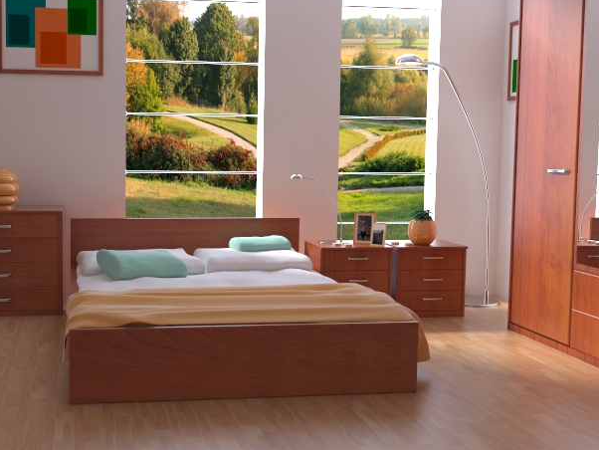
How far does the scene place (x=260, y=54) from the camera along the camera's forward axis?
582 centimetres

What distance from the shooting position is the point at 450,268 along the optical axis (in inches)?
212

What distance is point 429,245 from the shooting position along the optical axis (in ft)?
17.7

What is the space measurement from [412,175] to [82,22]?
3.54 meters

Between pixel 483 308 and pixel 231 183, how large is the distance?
113 inches

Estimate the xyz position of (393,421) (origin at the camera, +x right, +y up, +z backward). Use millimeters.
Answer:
(346, -730, -3336)

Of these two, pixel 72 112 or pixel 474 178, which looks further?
pixel 474 178

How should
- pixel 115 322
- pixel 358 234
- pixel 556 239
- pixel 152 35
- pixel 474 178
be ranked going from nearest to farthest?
pixel 115 322 < pixel 556 239 < pixel 358 234 < pixel 474 178 < pixel 152 35

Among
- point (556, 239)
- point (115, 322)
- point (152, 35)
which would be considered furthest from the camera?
point (152, 35)

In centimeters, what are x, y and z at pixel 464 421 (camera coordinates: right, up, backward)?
(61, -73, -337)

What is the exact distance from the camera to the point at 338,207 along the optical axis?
794 centimetres

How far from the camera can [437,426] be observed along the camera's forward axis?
10.8 feet

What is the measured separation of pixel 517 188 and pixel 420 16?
3220 millimetres

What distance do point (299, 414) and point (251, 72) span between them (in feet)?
16.0

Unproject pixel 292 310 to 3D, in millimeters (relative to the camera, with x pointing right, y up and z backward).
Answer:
(-33, -357, -3719)

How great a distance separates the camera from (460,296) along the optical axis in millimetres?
5426

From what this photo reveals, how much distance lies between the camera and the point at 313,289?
420 centimetres

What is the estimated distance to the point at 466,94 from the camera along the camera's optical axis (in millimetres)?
6065

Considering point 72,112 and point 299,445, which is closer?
point 299,445

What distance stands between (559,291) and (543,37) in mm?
1317

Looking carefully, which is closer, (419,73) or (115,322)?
(115,322)

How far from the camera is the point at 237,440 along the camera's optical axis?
3051mm

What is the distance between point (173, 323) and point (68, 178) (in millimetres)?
2275
